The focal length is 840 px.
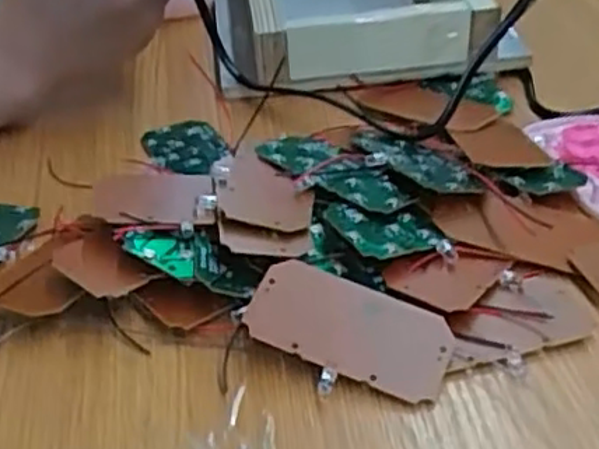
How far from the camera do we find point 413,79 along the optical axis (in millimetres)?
489

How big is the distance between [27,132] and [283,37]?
0.15 meters

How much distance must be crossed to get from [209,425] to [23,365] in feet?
0.28

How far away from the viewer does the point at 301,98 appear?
0.47 meters

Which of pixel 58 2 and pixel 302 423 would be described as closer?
pixel 302 423

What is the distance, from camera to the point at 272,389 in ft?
0.98

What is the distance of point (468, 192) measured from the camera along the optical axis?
36.5 centimetres

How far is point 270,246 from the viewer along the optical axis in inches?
13.05

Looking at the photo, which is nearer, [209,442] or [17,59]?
[209,442]

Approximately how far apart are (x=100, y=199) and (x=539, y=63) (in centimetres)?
46.2

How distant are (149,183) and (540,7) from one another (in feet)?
1.43

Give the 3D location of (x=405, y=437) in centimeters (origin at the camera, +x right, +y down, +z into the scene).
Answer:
(3.6, 7.2, 28.3)

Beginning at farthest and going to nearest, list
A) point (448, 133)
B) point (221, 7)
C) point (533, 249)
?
point (221, 7) → point (448, 133) → point (533, 249)

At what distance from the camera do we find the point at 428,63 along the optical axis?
48.4cm

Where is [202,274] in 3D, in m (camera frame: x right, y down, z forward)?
(-0.038, 0.020, 0.327)

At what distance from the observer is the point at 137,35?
1.521 ft

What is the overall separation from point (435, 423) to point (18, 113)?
12.04 inches

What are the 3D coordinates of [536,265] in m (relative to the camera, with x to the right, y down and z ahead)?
(0.098, 0.017, 0.351)

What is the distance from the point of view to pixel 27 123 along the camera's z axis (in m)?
0.47

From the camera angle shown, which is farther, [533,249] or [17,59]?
[17,59]

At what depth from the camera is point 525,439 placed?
28.3 cm

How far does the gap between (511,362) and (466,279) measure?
4.3 cm

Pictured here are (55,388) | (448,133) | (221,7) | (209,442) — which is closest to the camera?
(209,442)
